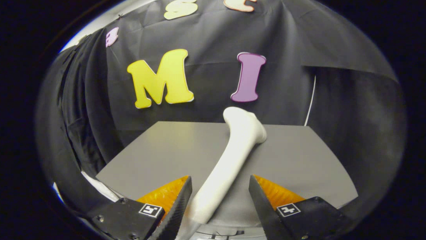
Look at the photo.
Operator: Camera-wise, the spot at x=278, y=164 or the spot at x=192, y=140, which is closer?
Robot: spot at x=278, y=164
Operator: Tell me by how much the spot at x=189, y=99 is farther from the camera than the spot at x=277, y=136. Give it in m.
Robot: 0.348
Operator: How far off is the spot at x=122, y=81 from whoever took this picture, in m?
Robot: 0.558
Operator: the spot at x=175, y=143 vs the spot at x=276, y=154, which is further away
Robot: spot at x=175, y=143
Operator: What's the length of the vector from the spot at x=122, y=81 to the spot at x=278, y=164, in m?
Robot: 0.835
Operator: Not the pixel distance, the real one: how far is the spot at x=192, y=140 from the spot at x=276, y=154, in m?
Robot: 0.180
